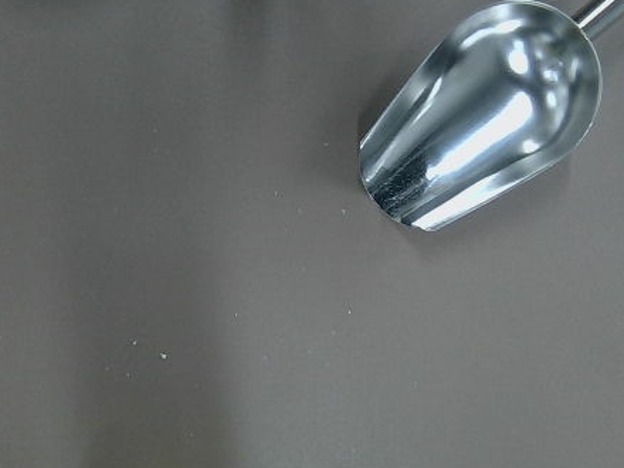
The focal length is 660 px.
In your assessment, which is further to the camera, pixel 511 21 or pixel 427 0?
pixel 427 0

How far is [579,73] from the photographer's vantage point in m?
0.377

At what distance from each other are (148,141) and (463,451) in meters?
0.277

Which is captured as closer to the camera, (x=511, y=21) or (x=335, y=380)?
(x=511, y=21)

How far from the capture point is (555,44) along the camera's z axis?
378 millimetres

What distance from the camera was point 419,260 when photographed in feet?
1.347

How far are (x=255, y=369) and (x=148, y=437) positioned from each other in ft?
0.260

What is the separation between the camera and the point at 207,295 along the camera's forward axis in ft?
1.343

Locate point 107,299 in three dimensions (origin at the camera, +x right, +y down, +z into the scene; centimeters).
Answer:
(-12.7, 4.1, 40.9)

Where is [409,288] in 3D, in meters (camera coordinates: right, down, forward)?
(0.061, 0.034, 0.410)

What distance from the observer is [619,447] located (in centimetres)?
41.0

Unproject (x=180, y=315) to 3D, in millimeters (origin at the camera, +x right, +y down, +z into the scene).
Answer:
(-81, 51, 409)

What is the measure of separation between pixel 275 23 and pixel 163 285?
0.177m

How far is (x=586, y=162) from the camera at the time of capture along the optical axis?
1.351 feet

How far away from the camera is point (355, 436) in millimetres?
409

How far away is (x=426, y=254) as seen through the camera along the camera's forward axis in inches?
16.17

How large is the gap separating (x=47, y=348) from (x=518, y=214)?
1.001 feet

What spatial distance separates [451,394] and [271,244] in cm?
14.8

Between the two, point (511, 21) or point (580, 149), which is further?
point (580, 149)

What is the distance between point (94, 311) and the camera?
0.409 metres

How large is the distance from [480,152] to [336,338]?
143 millimetres
